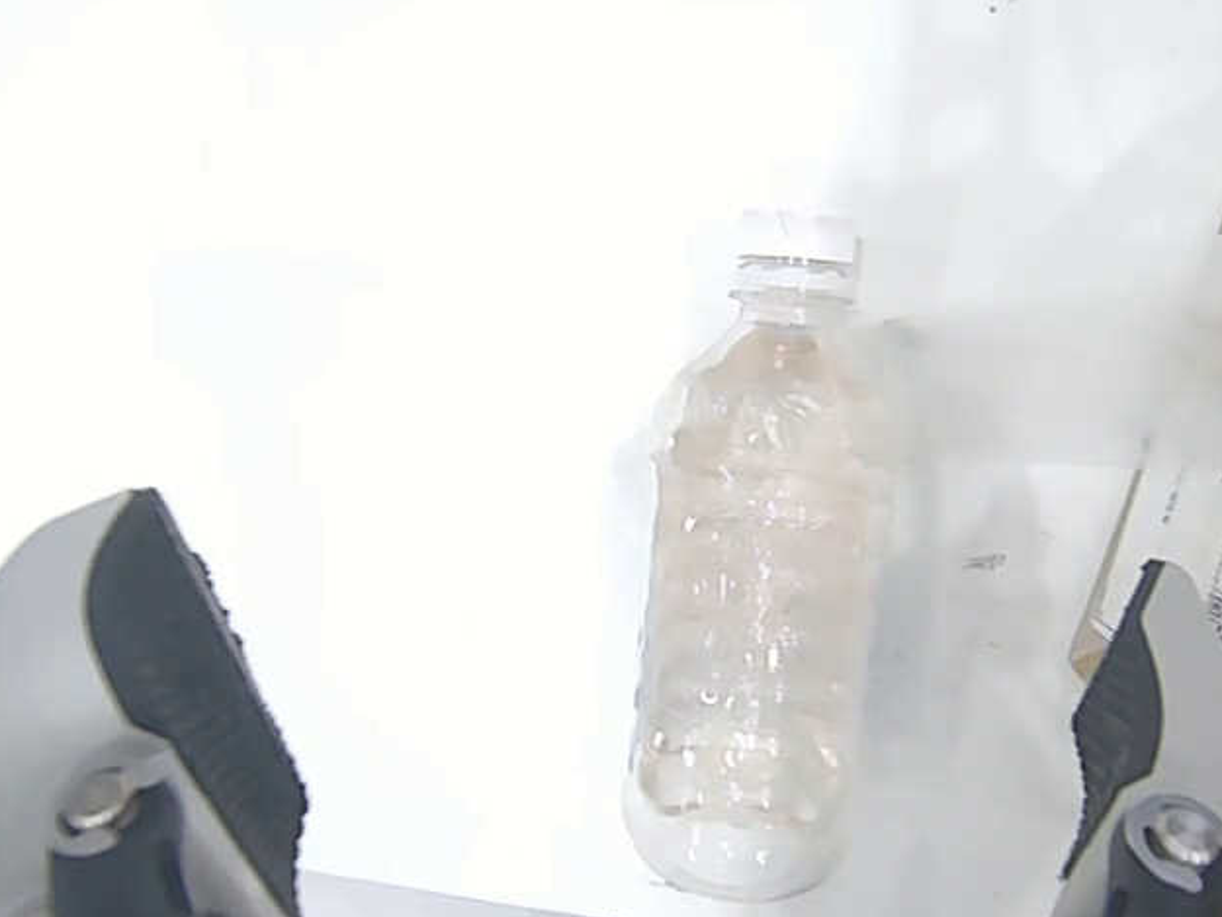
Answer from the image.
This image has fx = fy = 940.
Width of the bottle @ column 769, row 534 please.
1. 8.8 cm
2. 5.7 cm

2

How long is the bottle @ column 769, row 534 at its longest point?
1. 19.1 cm
2. 10.6 cm
3. 5.9 cm

1

